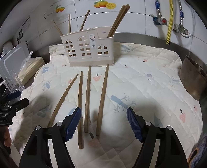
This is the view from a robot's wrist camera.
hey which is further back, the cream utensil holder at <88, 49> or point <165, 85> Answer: the cream utensil holder at <88, 49>
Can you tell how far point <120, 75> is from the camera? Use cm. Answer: 24.1 centimetres
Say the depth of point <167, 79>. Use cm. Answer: 21.2 centimetres
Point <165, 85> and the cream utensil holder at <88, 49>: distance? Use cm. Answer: 28.3 centimetres
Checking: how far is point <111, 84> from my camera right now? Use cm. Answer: 21.5 centimetres
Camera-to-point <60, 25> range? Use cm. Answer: 29.5 centimetres
